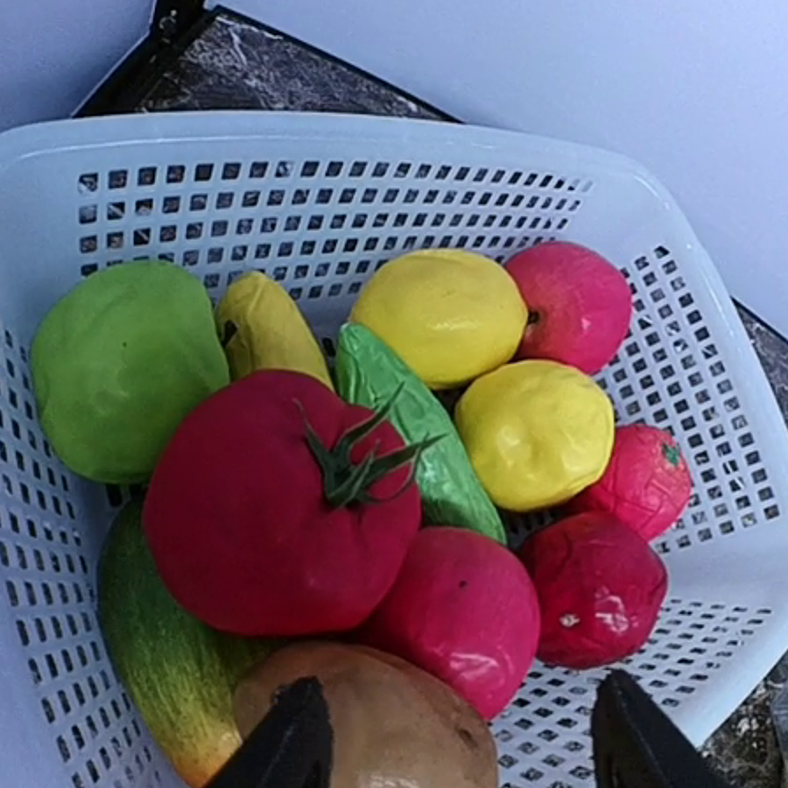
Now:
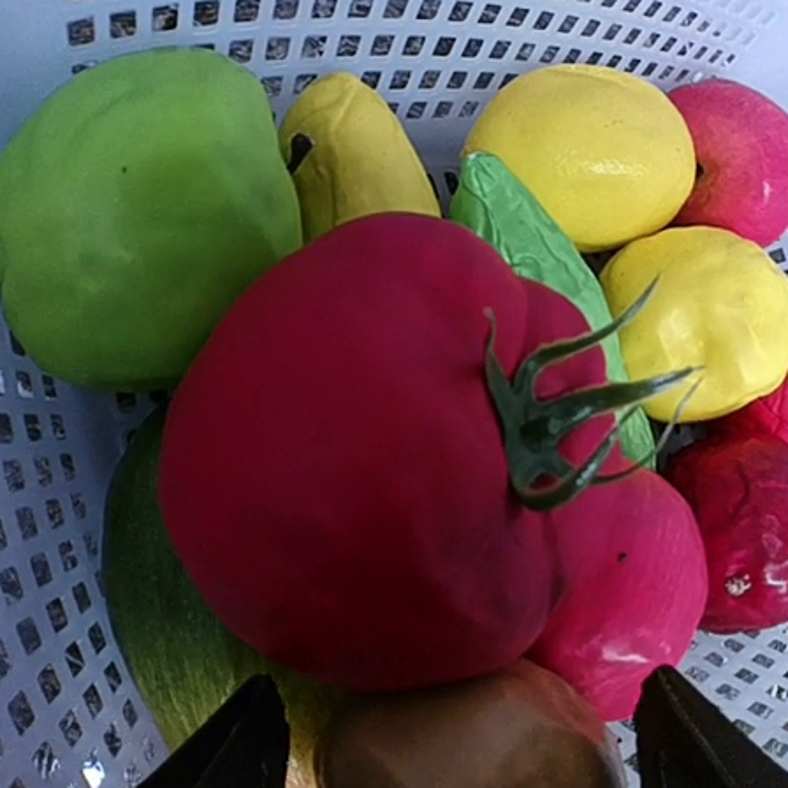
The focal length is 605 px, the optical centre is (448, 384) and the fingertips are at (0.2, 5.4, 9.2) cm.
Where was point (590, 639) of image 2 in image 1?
[444, 640]
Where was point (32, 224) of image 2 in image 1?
[68, 371]
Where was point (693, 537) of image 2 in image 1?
[521, 577]
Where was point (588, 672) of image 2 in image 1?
[446, 666]
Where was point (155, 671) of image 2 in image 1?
[146, 676]
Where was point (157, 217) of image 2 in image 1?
[143, 371]
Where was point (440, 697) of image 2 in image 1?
[302, 647]
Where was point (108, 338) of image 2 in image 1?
[112, 444]
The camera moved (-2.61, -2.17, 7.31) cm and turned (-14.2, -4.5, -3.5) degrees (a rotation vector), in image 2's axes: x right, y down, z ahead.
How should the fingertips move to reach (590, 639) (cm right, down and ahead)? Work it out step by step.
Same point in image 1: (444, 640)
Lens distortion: large, but it has little effect on this depth
With the camera's turn undone = (444, 640) rotated by (14.2, 4.5, 3.5) degrees = (480, 478)
Parallax in y = 478 - 639 = -161 px
Pixels from centre = 478 - 384 = 94 px
Depth = (focal length × move down - pixels from centre × move ahead) / parallax = (605 × (-2.17) - 94 × 7.31) / (-161) = (-1312.85 - 687.14) / (-161) = -1999.99 / (-161) = 12.4 cm
Right of the camera ≈ 3.1 cm
Down from the camera ≈ 5.7 cm
From the fingertips = (right, down, depth) - fingertips = (3.1, 5.7, 12.4) - (0.2, 5.4, 9.2) = (2.9, 0.3, 3.2) cm
Between the fingers? no
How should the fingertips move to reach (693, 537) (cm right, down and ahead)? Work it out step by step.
Same point in image 1: (521, 577)
Lens distortion: too large to triangulate
Estimated depth ≈ 14.9 cm
Right of the camera ≈ 6.6 cm
Down from the camera ≈ 4.1 cm
From the fingertips = (right, down, depth) - fingertips = (6.6, 4.1, 14.9) - (0.2, 5.4, 9.2) = (6.4, -1.3, 5.7) cm
Between the fingers? no
